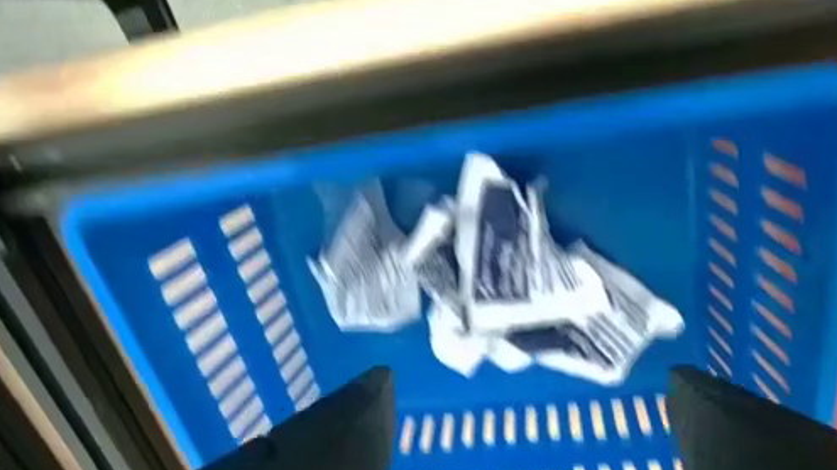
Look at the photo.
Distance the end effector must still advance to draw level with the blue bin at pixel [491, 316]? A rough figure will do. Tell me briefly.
0.05 meters or so.
